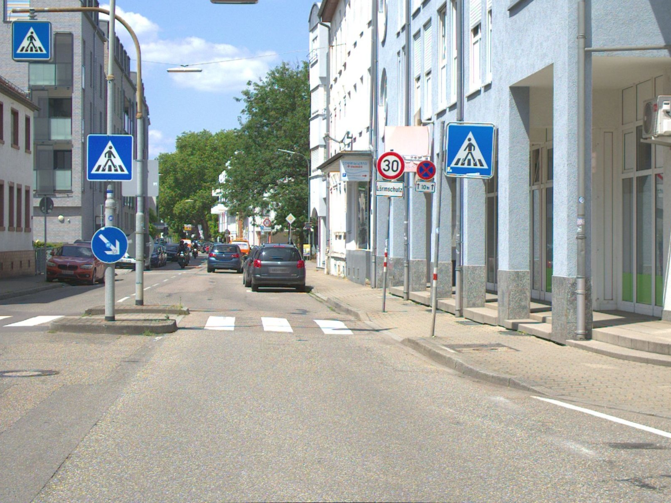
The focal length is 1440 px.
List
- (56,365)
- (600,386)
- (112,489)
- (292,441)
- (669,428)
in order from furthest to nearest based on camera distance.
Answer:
(56,365)
(600,386)
(669,428)
(292,441)
(112,489)

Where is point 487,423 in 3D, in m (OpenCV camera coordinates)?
(1.32, 1.49, 12.50)

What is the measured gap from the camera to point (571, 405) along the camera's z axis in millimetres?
14246

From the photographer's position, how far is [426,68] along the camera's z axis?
35.5 m

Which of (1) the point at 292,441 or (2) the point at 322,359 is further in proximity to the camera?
(2) the point at 322,359

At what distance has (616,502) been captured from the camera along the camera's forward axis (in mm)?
8586

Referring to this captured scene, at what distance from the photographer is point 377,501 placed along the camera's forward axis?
8.62 m

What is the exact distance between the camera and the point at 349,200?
6038cm

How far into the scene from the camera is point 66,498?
8.60m

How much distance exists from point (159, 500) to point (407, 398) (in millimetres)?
6122

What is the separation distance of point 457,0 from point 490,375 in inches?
601

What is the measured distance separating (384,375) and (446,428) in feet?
15.9

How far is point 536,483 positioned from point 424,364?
941cm

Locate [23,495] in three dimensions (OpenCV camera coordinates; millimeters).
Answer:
(-1898, 1474, 8737)

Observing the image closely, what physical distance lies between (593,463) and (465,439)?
145cm

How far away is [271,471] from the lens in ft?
32.0

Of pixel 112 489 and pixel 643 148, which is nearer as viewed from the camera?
pixel 112 489

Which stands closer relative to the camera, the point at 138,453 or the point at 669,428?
the point at 138,453

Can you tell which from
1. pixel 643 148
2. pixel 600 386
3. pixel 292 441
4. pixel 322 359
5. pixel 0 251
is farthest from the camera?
pixel 0 251

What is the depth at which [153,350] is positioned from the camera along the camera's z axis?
66.4ft

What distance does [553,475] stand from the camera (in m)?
9.61

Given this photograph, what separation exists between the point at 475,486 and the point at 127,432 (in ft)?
11.5

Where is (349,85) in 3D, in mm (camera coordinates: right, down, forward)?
(595, -6791, 59228)
